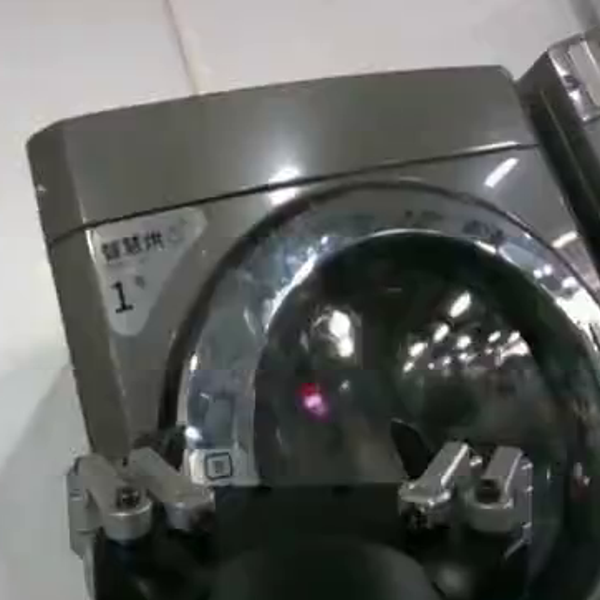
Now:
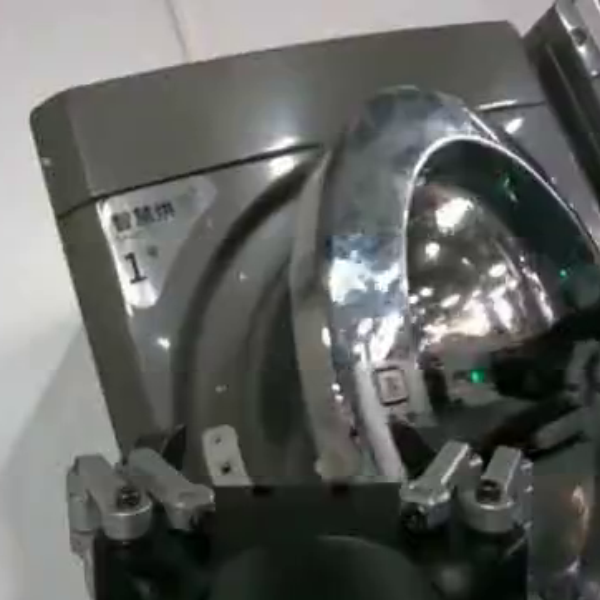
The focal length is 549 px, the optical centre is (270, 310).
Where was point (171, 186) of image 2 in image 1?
[161, 217]
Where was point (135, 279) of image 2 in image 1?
[121, 308]
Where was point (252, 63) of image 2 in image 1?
[249, 99]
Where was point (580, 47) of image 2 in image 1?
[572, 93]
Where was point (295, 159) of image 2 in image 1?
[287, 195]
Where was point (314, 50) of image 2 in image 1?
[310, 88]
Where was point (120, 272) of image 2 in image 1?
[106, 300]
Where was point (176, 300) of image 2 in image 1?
[163, 327]
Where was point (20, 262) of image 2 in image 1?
[17, 283]
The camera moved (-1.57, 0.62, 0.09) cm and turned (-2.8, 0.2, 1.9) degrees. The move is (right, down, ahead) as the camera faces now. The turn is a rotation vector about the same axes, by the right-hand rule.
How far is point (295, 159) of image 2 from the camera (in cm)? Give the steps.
Match in image 1: (287, 195)
Lens distortion: small
Without the rotation = (287, 195) rotated by (2.8, -0.2, -1.9) degrees = (281, 166)
Parallax in x = 281 - 295 = -14 px
Pixels from centre = 281 - 270 = 11 px
Depth = (focal length * move right - pixels from centre * move ahead) / parallax = (549 * (-1.57) - 11 * 0.09) / (-14) = (-861.93 - 0.99) / (-14) = -862.92 / (-14) = 61.6 cm
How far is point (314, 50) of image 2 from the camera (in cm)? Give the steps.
Match in image 1: (310, 88)
Lens distortion: small
Without the rotation = (310, 88) rotated by (2.8, -0.2, -1.9) degrees = (301, 55)
Parallax in x = 301 - 314 = -13 px
Pixels from centre = 301 - 270 = 31 px
Depth = (focal length * move right - pixels from centre * move ahead) / parallax = (549 * (-1.57) - 31 * 0.09) / (-13) = (-861.93 - 2.79) / (-13) = -864.72 / (-13) = 66.5 cm
